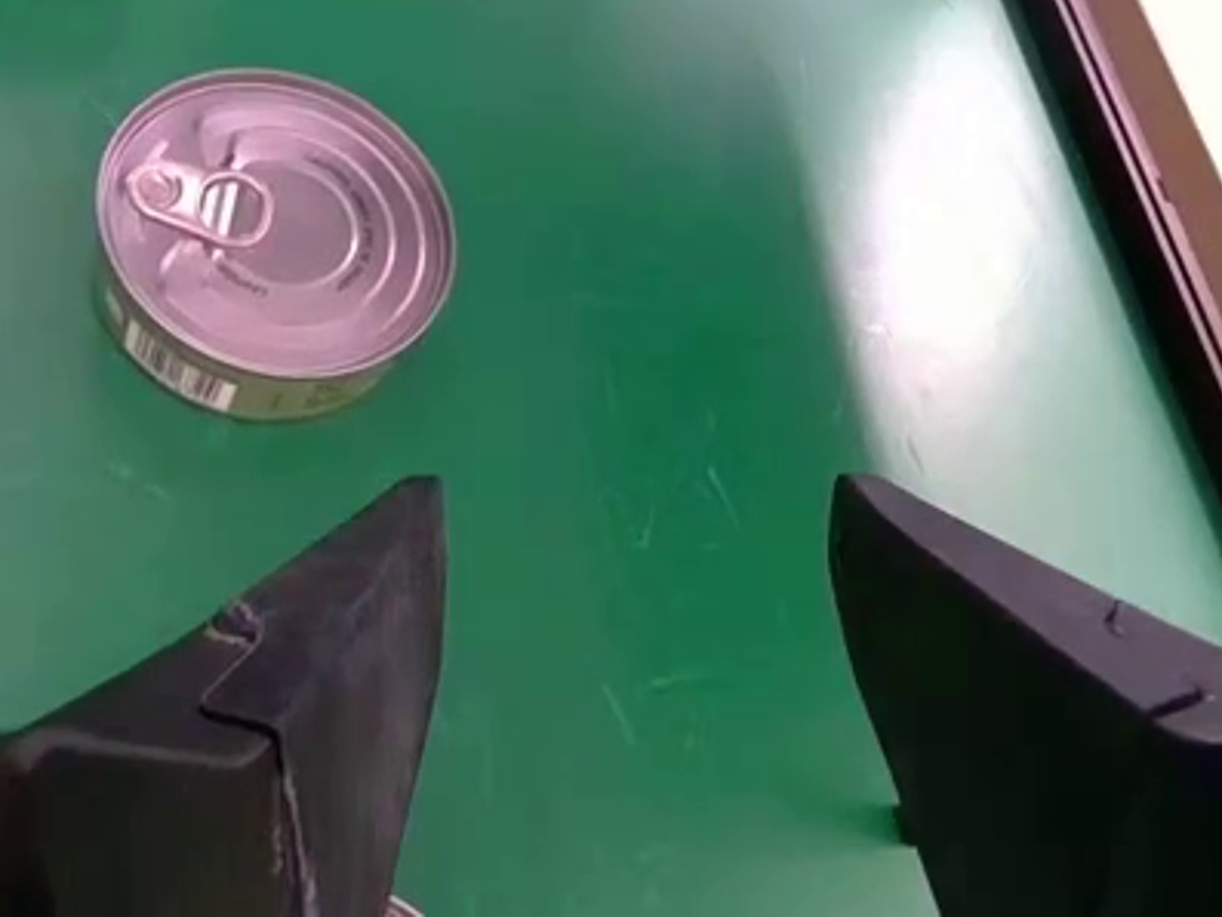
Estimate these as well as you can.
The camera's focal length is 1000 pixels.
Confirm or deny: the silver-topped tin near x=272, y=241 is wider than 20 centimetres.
no
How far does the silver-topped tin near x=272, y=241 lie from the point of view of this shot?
9.4 inches
